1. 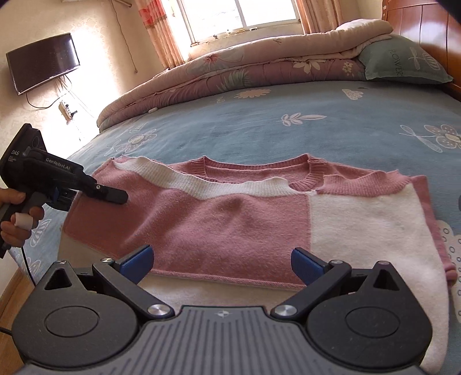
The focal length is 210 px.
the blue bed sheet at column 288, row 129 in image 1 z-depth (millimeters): 430
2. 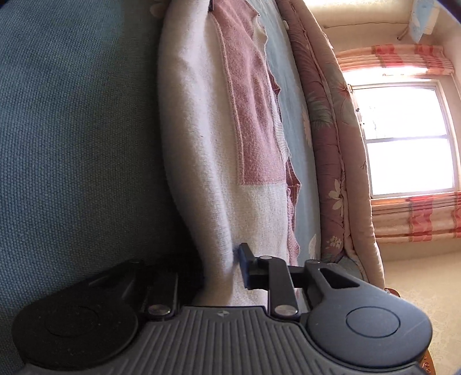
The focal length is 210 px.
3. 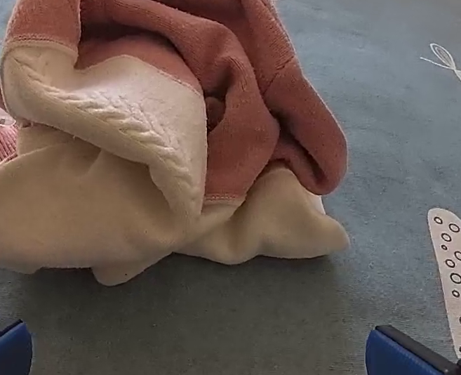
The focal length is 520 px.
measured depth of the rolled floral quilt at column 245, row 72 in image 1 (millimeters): 840
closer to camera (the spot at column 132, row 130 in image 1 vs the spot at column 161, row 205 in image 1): spot at column 161, row 205 in image 1
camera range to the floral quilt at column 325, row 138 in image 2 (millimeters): 706
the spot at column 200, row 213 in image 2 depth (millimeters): 99
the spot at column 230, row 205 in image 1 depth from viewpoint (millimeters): 246
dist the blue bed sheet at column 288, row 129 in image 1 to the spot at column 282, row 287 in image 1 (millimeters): 356
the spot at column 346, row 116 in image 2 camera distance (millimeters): 678
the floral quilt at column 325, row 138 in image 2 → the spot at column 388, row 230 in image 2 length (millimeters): 1754
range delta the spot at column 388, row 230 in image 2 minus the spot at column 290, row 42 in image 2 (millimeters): 979
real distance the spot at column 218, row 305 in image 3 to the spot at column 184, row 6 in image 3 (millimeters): 187
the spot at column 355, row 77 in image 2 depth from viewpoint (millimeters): 1836
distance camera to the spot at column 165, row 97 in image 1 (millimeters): 1030
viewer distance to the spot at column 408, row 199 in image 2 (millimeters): 1572
